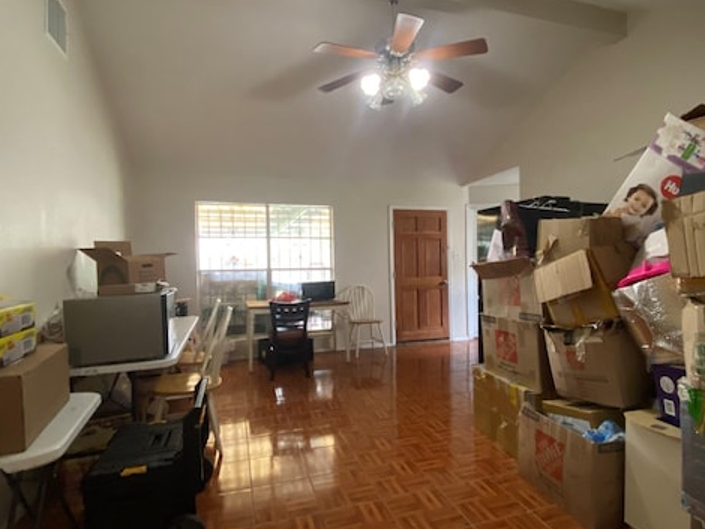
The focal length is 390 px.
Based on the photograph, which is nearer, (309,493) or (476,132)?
(309,493)

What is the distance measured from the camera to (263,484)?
214 cm

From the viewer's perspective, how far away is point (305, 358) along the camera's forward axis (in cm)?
434

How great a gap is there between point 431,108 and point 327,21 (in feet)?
5.25

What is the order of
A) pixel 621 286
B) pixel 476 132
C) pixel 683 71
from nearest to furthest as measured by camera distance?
1. pixel 621 286
2. pixel 683 71
3. pixel 476 132

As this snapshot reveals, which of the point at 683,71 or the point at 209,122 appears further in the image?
the point at 209,122

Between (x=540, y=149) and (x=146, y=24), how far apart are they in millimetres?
3778

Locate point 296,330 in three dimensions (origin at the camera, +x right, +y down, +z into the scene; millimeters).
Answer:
(-628, 738, 4346)

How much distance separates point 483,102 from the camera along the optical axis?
4.18 m

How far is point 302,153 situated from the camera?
475cm

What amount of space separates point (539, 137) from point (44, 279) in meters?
4.45

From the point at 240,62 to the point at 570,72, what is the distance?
9.94ft

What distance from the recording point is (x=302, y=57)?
337cm

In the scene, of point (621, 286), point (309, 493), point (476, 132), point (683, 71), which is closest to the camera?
point (621, 286)

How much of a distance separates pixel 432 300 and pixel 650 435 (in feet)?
14.1

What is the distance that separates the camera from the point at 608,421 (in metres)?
1.85

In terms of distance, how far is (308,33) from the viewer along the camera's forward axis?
10.3 feet

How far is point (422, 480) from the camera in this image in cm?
214

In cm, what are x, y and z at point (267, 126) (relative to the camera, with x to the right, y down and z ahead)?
(-92, -148, 425)

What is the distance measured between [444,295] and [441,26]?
3.71 m

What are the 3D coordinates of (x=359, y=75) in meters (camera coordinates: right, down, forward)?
(0.05, -1.37, 2.87)

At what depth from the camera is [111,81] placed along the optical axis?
11.2ft

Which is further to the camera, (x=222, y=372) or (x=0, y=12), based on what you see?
(x=222, y=372)
